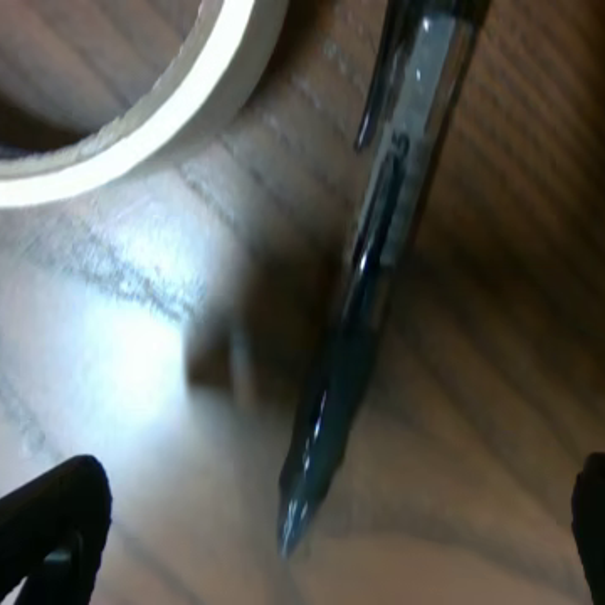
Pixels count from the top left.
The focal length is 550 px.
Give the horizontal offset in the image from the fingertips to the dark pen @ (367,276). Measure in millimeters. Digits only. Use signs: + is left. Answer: -6
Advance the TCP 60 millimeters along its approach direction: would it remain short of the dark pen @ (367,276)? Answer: no
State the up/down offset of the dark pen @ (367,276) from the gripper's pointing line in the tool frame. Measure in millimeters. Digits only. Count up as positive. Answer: +31
